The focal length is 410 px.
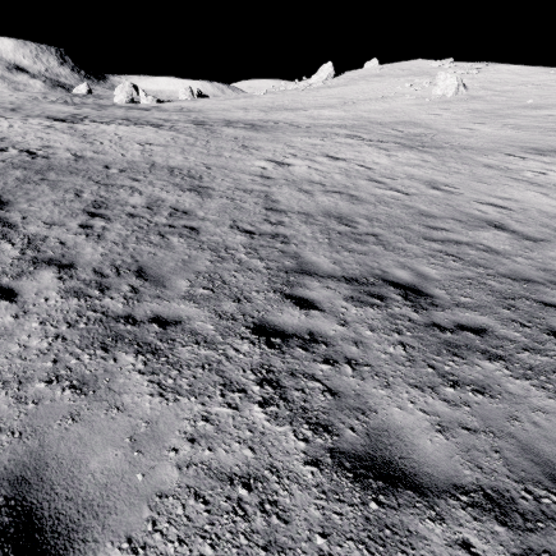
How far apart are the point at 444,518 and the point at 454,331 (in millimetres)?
3017

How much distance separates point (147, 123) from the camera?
29498mm

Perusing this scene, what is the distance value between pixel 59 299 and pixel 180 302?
161 cm

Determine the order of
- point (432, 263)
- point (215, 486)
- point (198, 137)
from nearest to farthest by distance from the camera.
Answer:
point (215, 486) < point (432, 263) < point (198, 137)

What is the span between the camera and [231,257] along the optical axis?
7.43m

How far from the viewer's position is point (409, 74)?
54.1 metres

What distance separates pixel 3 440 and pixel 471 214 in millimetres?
11900

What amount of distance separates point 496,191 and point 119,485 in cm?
1512

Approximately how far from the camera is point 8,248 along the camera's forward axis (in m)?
6.88

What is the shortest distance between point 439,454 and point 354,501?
3.16 feet

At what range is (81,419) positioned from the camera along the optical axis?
351cm

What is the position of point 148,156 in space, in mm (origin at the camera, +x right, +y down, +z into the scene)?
(-5450, -5119, 16858)

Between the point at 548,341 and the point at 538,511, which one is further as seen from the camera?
the point at 548,341

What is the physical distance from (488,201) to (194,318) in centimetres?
1144

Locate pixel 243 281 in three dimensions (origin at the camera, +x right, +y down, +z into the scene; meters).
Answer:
(-0.56, 0.05, 6.49)

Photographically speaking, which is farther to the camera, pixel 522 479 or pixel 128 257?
pixel 128 257

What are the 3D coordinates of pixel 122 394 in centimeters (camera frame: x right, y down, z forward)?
(-149, 110, 386)

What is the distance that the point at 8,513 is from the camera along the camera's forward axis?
8.85ft

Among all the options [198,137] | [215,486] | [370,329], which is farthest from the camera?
[198,137]

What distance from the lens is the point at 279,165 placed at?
16640mm

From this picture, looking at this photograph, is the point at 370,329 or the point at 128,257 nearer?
the point at 370,329

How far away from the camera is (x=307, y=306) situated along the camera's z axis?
5912 millimetres

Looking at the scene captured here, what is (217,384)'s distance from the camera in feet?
13.6
